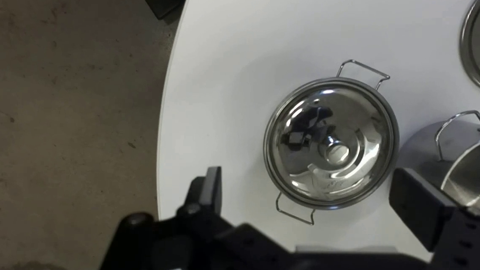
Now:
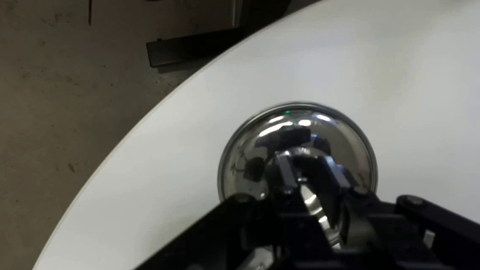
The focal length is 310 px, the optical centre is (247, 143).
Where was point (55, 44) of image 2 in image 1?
[64, 39]
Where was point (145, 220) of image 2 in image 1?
[233, 88]
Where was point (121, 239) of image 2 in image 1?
[219, 114]
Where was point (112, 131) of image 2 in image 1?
[151, 98]
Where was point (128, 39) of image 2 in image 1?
[126, 4]
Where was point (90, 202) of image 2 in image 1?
[179, 92]
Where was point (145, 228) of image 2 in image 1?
[237, 96]
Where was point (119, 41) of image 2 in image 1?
[118, 10]
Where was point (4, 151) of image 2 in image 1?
[71, 153]
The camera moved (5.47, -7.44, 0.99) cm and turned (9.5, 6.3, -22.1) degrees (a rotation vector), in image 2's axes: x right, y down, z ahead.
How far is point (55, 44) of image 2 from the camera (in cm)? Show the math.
In image 1: (64, 39)
Lens distortion: small
Corrected for the turn = (64, 39) rotated by (-9.5, -6.3, 22.1) degrees = (73, 21)
Parallax in y = 21 - 44 = -23 px
Pixels from centre = 21 - 143 = -122 px
Depth = (focal length * move down - pixels from centre * move ahead) / parallax = (310 * (-7.44) - (-122) * 0.99) / (-23) = (-2306.4 - (-120.78)) / (-23) = -2185.62 / (-23) = 95.0 cm
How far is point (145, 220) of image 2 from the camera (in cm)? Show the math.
In image 1: (233, 88)
Lens distortion: small
Corrected for the turn = (233, 88) rotated by (-9.5, -6.3, 22.1) degrees = (212, 131)
Parallax in y = 131 - 220 = -89 px
Pixels from centre = 131 - 143 = -12 px
Depth = (focal length * move down - pixels from centre * move ahead) / parallax = (310 * (-7.44) - (-12) * 0.99) / (-89) = (-2306.4 - (-11.88)) / (-89) = -2294.52 / (-89) = 25.8 cm
